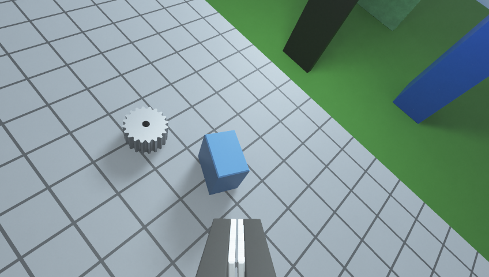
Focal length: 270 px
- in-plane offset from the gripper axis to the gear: 84 millimetres left, then 31 millimetres up
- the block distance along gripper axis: 107 millimetres
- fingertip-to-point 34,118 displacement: 184 millimetres left, then 42 millimetres up, then 134 millimetres forward
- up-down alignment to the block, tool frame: 7 millimetres up
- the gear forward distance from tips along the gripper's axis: 131 millimetres
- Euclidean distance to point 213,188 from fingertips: 119 millimetres
